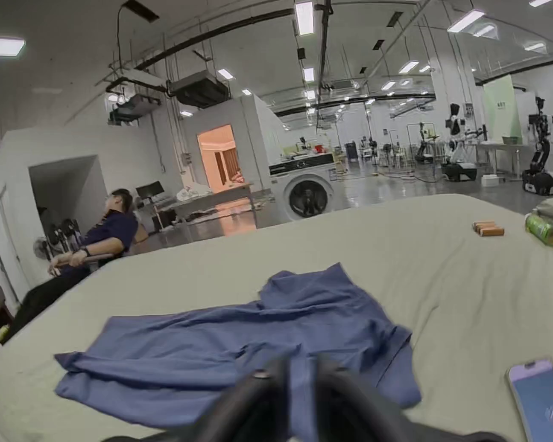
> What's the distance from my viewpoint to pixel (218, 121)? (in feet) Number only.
22.6
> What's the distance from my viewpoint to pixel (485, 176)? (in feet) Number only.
10.1
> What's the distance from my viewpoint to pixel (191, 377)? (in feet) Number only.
1.0
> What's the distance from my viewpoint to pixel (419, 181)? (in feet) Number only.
14.6
